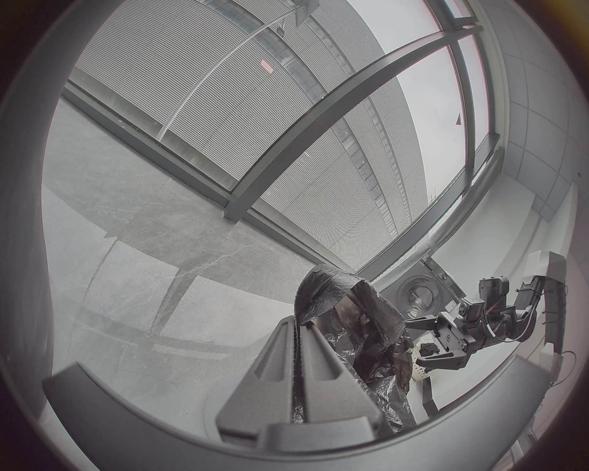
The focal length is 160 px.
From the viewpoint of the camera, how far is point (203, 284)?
0.347 metres

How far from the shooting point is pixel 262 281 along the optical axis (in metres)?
0.539

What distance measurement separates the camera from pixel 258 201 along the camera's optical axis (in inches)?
31.72

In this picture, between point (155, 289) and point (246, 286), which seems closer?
point (155, 289)

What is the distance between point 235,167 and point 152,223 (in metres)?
0.457

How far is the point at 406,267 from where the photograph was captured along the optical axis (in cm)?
143.9

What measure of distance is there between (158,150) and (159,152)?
20 millimetres

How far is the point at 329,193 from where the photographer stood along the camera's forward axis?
2.915ft

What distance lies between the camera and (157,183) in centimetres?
42.8

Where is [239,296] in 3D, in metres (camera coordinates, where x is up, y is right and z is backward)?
(-0.168, -0.152, -0.412)

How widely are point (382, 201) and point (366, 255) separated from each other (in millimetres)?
562

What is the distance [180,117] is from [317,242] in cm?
106.6

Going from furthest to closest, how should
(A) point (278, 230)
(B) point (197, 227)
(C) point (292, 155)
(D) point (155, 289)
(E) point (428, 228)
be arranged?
(E) point (428, 228) > (A) point (278, 230) > (C) point (292, 155) > (B) point (197, 227) > (D) point (155, 289)

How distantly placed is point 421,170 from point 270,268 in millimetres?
1292

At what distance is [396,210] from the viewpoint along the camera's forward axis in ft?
3.793

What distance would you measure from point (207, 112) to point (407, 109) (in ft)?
3.510

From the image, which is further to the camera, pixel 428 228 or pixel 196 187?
pixel 428 228

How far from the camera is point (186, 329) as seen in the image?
0.237m

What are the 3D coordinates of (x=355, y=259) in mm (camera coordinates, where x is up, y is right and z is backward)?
(-216, 560, -1383)

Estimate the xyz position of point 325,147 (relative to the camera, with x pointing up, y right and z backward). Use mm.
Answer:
(439, 154, -703)

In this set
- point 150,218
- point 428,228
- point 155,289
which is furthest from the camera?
point 428,228

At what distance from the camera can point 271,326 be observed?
41.7 cm

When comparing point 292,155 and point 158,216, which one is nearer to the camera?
point 158,216
